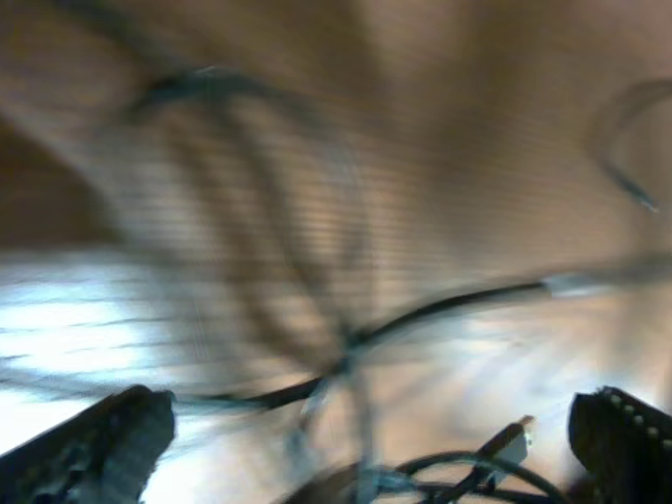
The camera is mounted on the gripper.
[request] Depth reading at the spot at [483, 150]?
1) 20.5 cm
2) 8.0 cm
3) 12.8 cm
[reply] 1) 20.5 cm
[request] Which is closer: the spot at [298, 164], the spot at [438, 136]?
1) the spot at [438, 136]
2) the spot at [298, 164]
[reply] 2) the spot at [298, 164]
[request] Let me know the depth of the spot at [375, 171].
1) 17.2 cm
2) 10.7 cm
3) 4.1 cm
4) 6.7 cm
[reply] 1) 17.2 cm
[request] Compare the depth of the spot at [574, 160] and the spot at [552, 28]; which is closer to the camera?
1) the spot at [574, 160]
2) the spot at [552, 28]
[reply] 2) the spot at [552, 28]
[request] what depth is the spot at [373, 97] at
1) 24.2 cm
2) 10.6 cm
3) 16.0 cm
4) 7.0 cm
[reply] 3) 16.0 cm
